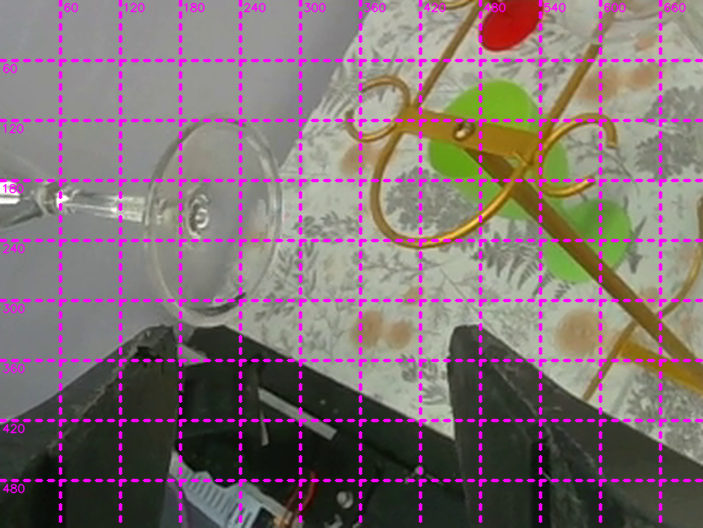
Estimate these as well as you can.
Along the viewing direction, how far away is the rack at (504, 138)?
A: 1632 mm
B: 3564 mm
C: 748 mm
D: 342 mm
D
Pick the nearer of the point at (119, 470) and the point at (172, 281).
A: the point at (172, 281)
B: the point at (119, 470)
B
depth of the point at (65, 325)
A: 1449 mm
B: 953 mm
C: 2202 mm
B
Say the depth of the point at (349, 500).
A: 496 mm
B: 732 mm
B
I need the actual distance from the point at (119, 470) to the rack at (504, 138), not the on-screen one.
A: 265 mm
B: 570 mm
A
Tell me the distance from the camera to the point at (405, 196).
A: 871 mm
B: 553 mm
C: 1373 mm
A
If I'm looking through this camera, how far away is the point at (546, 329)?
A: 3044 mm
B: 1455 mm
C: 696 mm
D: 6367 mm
C
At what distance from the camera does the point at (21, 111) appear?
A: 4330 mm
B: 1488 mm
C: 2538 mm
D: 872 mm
D
